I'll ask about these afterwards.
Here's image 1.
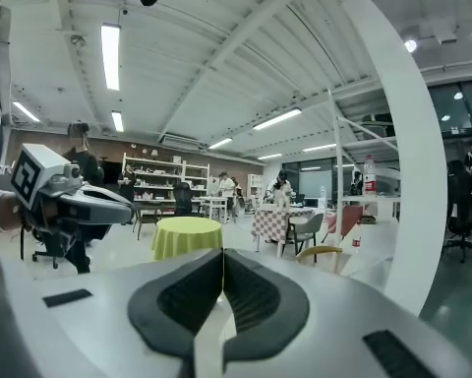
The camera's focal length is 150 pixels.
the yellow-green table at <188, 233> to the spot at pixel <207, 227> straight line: 0.24 metres
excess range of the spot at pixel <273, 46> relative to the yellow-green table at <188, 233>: 0.33 metres
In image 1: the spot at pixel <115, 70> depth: 1.17 metres
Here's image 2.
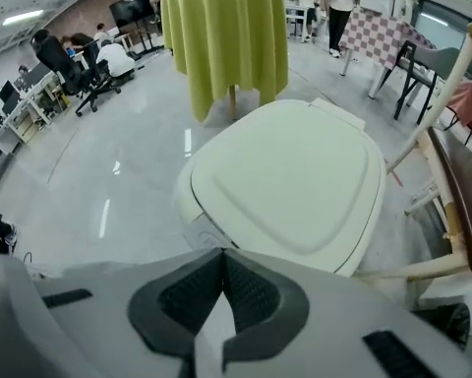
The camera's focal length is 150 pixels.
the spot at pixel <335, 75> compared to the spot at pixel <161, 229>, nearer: The spot at pixel <161, 229>
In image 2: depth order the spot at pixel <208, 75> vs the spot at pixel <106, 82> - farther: The spot at pixel <106, 82>
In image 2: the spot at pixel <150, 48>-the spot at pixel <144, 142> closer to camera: The spot at pixel <144, 142>
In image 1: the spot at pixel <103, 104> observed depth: 2.38 metres
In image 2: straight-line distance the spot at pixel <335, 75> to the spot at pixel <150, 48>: 4.86 metres
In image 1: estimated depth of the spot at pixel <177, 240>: 1.07 metres
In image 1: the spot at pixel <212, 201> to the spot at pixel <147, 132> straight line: 3.00 metres
